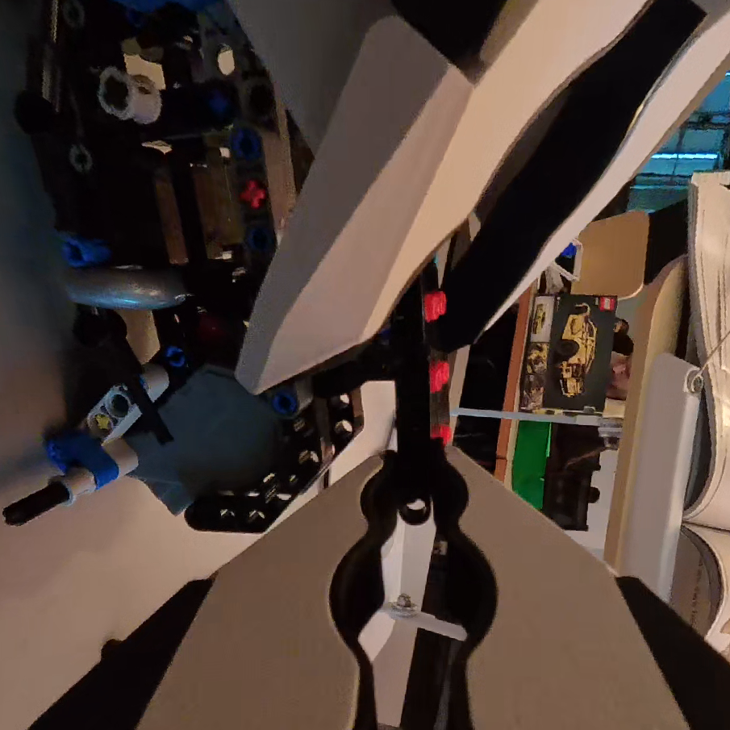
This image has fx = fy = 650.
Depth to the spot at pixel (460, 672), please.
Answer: It's roughly 2.9 in from the lens.
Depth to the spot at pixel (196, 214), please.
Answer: It's roughly 5.8 in from the lens.
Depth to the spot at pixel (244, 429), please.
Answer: It's roughly 6.2 in from the lens.
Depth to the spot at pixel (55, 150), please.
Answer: It's roughly 5.3 in from the lens.
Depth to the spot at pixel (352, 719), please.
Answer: It's roughly 2.6 in from the lens.
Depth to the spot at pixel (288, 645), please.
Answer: It's roughly 3.1 in from the lens.
